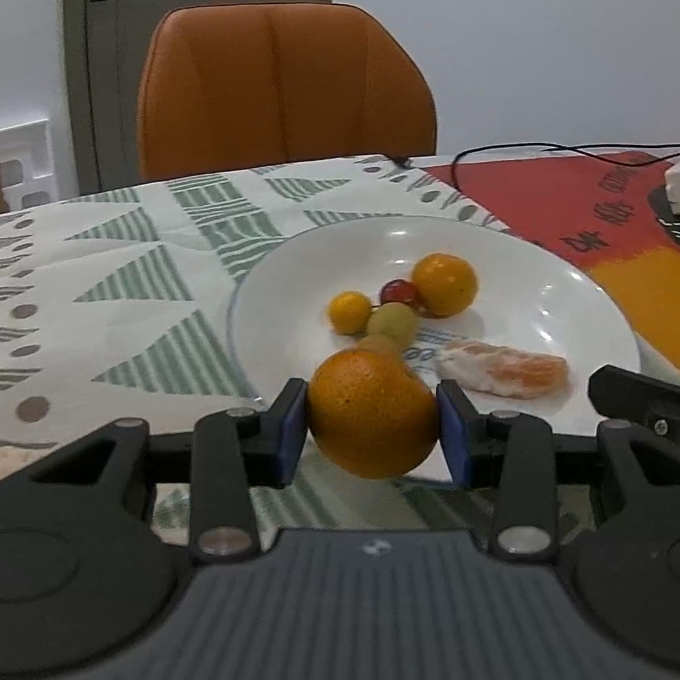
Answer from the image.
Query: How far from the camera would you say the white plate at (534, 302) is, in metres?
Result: 0.296 metres
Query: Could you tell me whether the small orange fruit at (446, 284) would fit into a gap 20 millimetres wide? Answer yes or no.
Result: no
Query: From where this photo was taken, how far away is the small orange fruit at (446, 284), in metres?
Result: 0.284 metres
